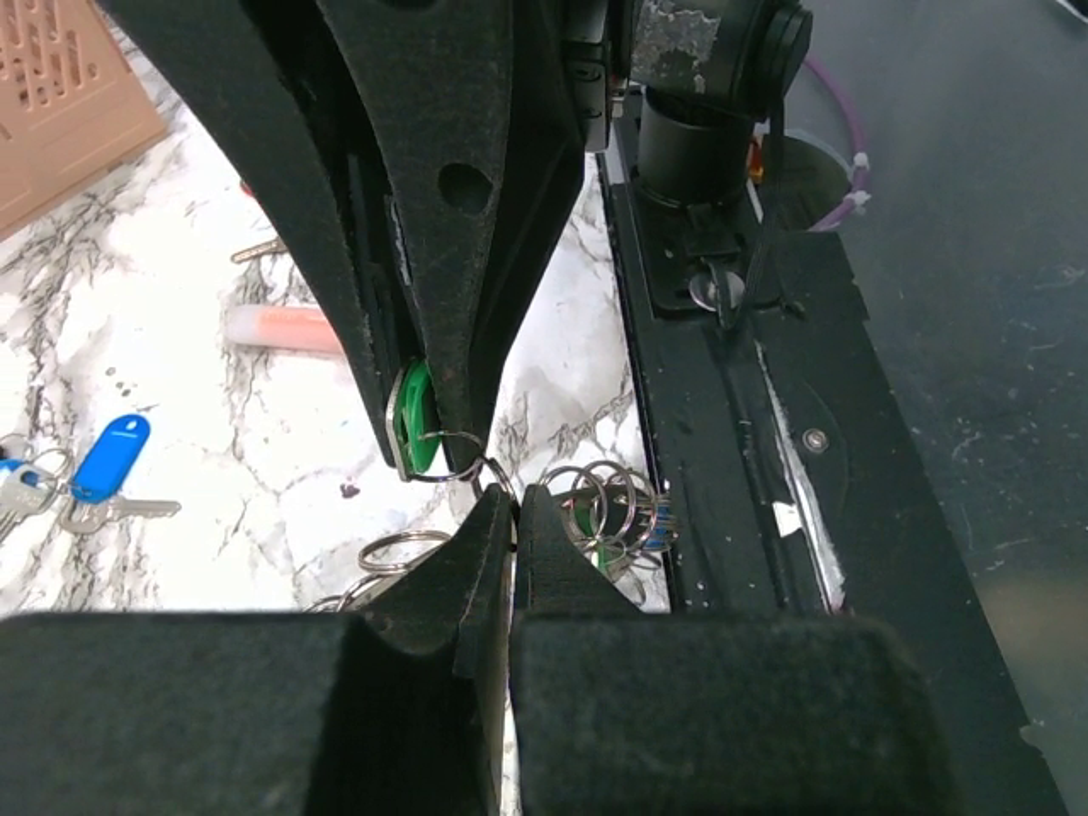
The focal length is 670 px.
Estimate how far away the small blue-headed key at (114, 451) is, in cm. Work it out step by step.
Real size: about 4.8 cm
Endpoints: (85, 502), (135, 415)
Apparent size = sqrt((135 - 85)^2 + (502 - 415)^2) = 100 px
Distance = focal length * real size / apparent size = 670 * 4.8 / 100 = 32.2 cm
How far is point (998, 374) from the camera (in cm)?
33.4
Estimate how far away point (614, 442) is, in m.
0.321
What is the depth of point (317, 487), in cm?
31.2
